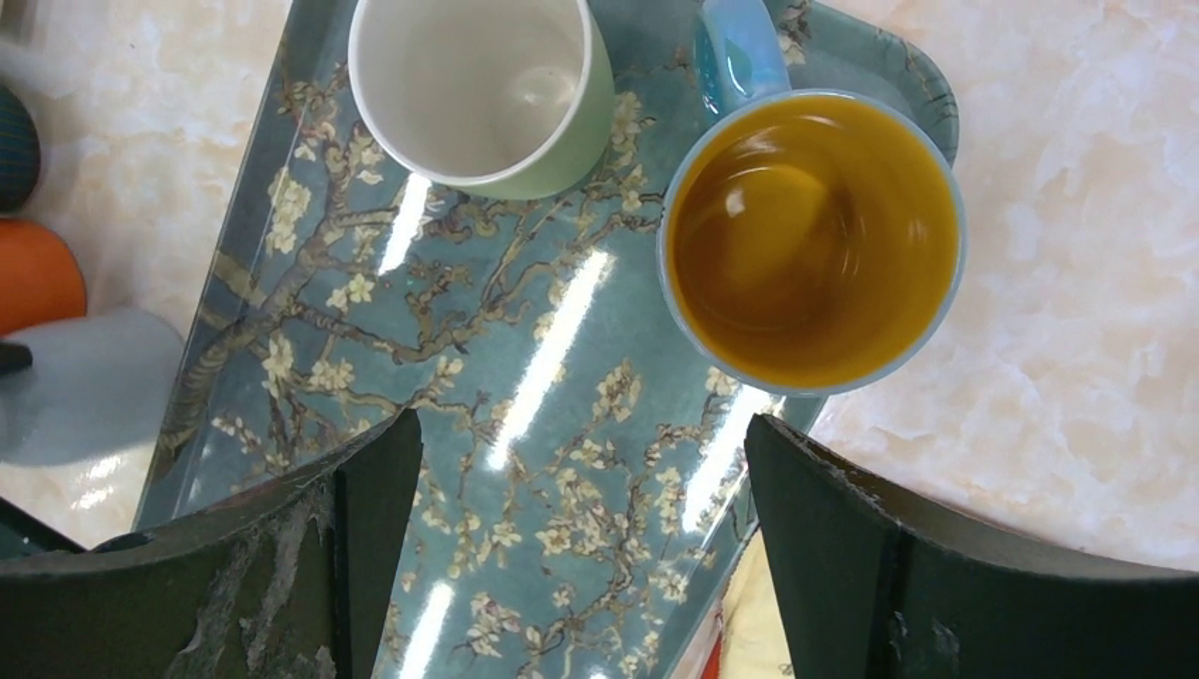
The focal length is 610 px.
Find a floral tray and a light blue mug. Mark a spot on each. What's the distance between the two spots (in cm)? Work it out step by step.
Floral tray: pixel (406, 296), depth ≈ 31.5 cm
Light blue mug: pixel (809, 300), depth ≈ 27.7 cm
Gap in the image plane ≈ 19.5 cm
Depth gap = 31.5 − 27.7 = 3.8 cm
Distance = √(gap in the image plane² + depth gap²) = √(19.5² + 3.8²) = 19.9 cm
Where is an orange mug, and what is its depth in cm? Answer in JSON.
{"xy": [43, 293], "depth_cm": 33.5}
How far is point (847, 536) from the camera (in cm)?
9.2
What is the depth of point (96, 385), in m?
0.31
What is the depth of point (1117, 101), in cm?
25.5
